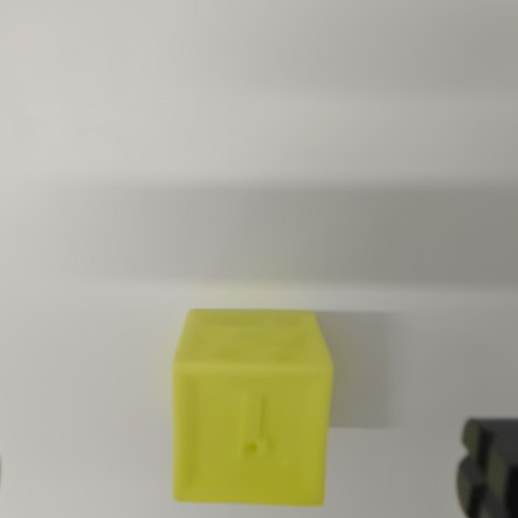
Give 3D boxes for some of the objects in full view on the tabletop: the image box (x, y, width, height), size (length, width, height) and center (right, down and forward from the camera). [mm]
- yellow cube: [173, 310, 160, 195], [55, 52, 53], [-3, 52, 223] mm

